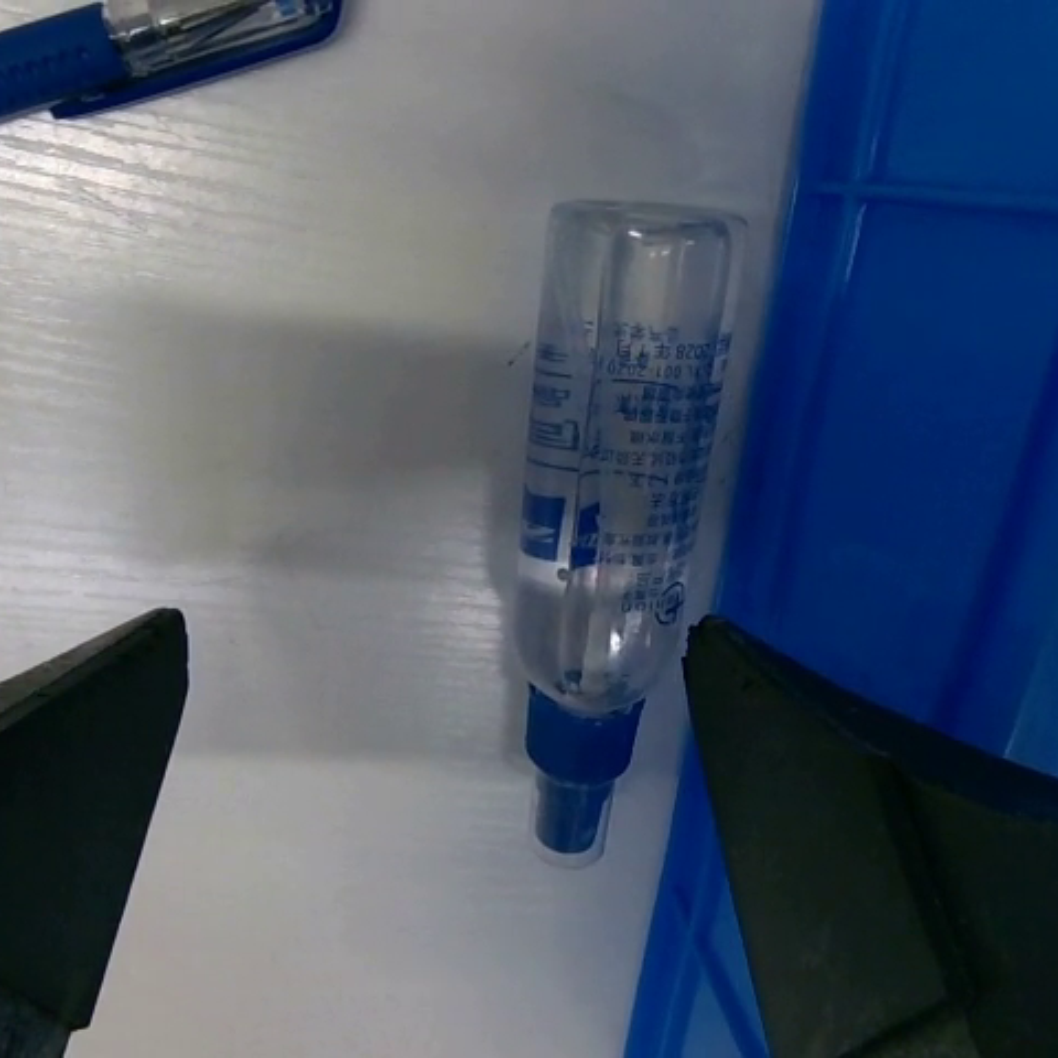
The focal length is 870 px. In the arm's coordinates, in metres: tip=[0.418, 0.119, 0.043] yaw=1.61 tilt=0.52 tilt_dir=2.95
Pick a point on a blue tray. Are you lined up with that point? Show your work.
Blue tray: pixel (944, 516)
Going straight down, the gripper lands at: (421, 569)
Gap right in the picture ≈ 0.065 m
Gap up in the picture ≈ 0.031 m
Picture right, in the arm's axes = (cos(yaw), sin(yaw)) = (cos(1.61), sin(1.61)) = (-0.039, 0.999)
Picture up, in the arm's axes = (-sin(yaw), cos(yaw)) = (-0.999, -0.039)
Move = gap right × picture right + gap up × picture up = 0.065 × (-0.039, 0.999) + 0.031 × (-0.999, -0.039) = (-0.034, 0.064) m
Goal = tip + move = (0.418, 0.119) + (-0.034, 0.064) = (0.384, 0.183) m
Length of the move = √((-0.034)² + 0.064²) = 0.072 m
Lined up (within 0.02 m)? 0.072 ≥ 0.02, so no
